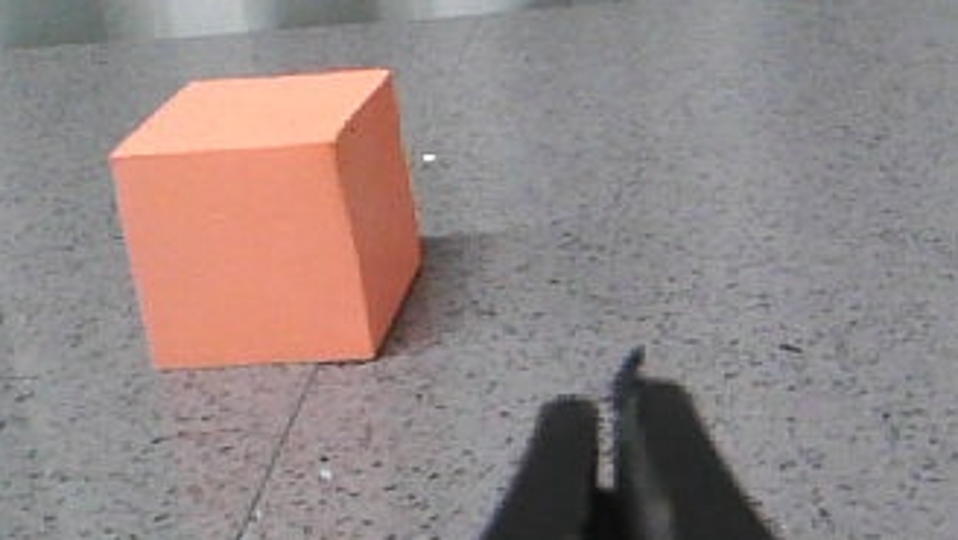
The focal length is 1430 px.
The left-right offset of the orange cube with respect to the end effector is 3 inches to the left.
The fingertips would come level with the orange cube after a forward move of 9 inches.
